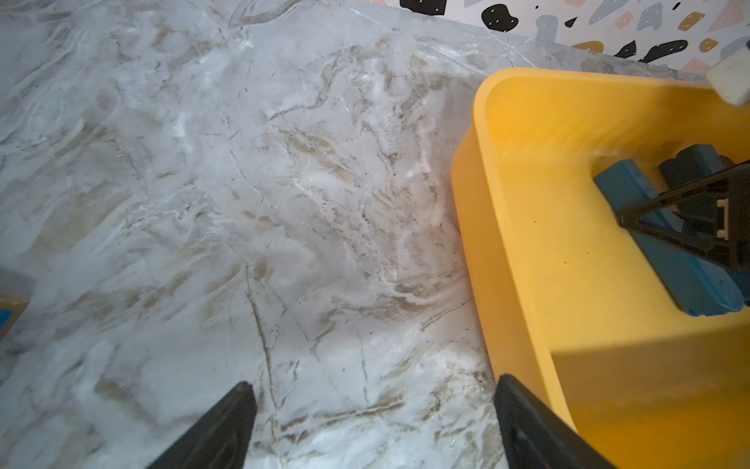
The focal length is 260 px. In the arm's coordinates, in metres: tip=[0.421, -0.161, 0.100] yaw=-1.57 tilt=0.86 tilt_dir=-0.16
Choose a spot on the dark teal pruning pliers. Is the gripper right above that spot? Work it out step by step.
Dark teal pruning pliers: pixel (670, 260)
Where the gripper would land: (346, 375)
Gap right in the picture ≈ 0.267 m
Gap up in the picture ≈ 0.082 m
Picture right, in the arm's axes = (cos(yaw), sin(yaw)) = (cos(-1.57), sin(-1.57)) = (0.001, -1.000)
Picture up, in the arm's axes = (-sin(yaw), cos(yaw)) = (1.000, 0.001)
Move = gap right × picture right + gap up × picture up = 0.267 × (0.001, -1.000) + 0.082 × (1.000, 0.001) = (0.082, -0.267) m
Goal = tip + move = (0.421, -0.161) + (0.082, -0.267) = (0.503, -0.428) m
Distance to move = √(0.082² + (-0.267)²) = 0.279 m
Lined up (within 0.02 m)? 0.279 ≥ 0.02, so no
